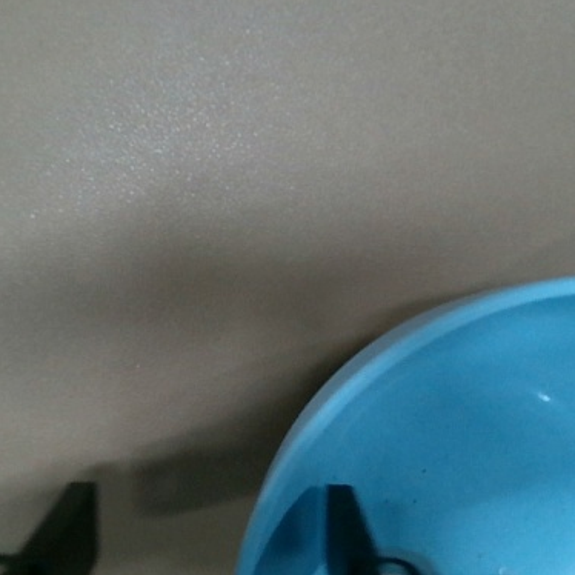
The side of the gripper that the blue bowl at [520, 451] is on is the right.
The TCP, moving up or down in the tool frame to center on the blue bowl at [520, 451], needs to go 0.9 inches up.
